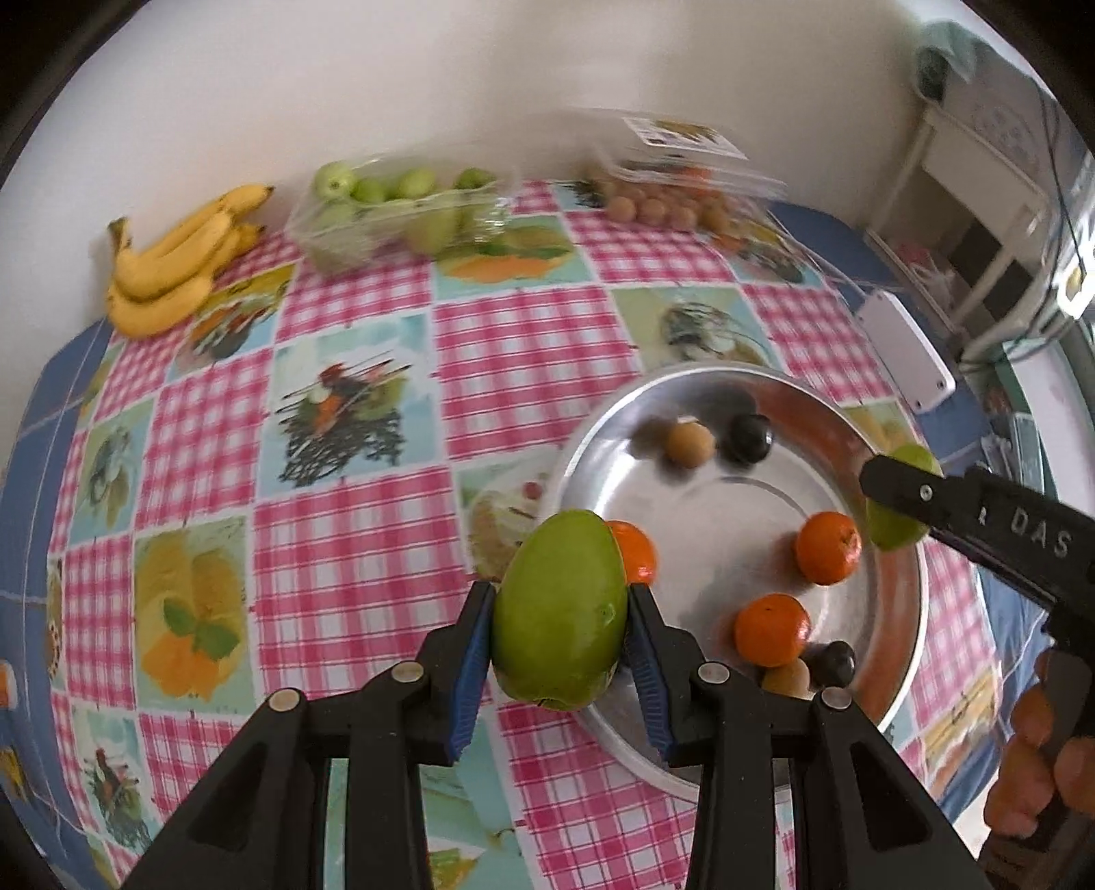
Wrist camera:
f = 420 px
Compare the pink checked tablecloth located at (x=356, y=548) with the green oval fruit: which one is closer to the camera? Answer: green oval fruit
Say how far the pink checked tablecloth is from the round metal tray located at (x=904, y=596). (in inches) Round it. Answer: 12
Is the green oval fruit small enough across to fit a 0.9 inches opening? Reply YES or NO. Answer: NO.
